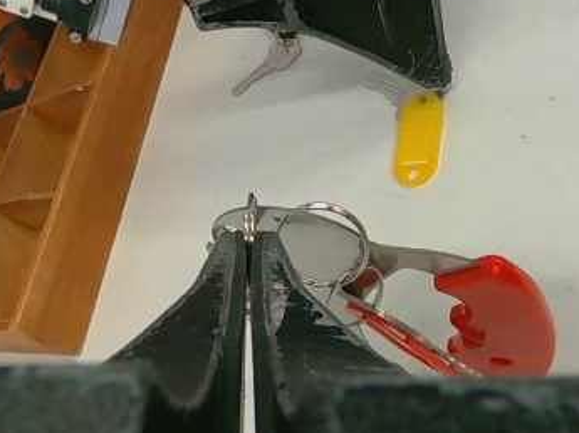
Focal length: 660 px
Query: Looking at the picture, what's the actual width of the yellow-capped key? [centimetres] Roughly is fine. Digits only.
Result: 2
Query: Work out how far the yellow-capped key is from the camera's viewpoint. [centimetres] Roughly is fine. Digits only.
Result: 31
